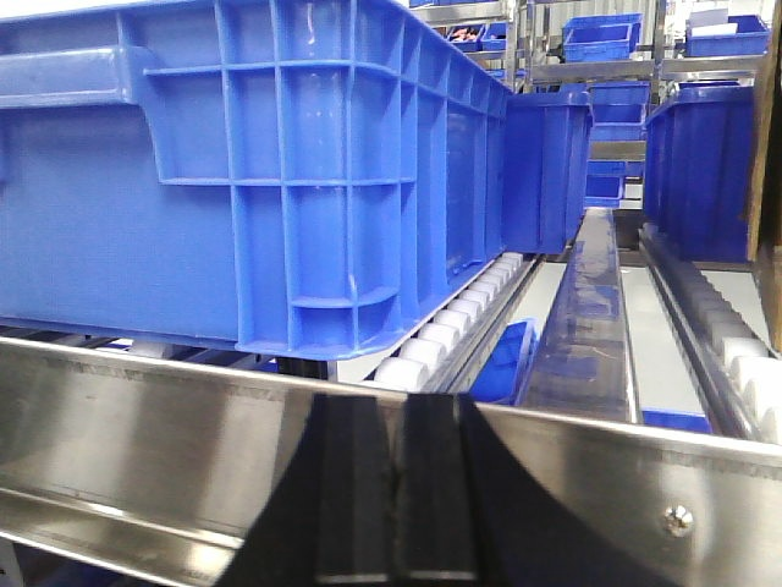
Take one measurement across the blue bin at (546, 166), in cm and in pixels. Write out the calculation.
True size ≈ 17.1 cm
Edges: (542, 252), (550, 93)
Size in the image = sqrt((550 - 542)^2 + (252 - 93)^2) = 159 px
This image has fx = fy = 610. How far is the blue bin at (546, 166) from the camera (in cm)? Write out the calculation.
Depth = focal length * true size / size in the image = 610 * 17.1 / 159 = 65.6 cm
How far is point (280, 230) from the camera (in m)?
0.286
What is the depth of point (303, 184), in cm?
27.5
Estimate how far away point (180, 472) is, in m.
0.241
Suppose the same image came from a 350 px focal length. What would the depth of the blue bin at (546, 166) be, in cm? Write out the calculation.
Depth = focal length * true size / size in the image = 350 * 17.1 / 159 = 37.6 cm
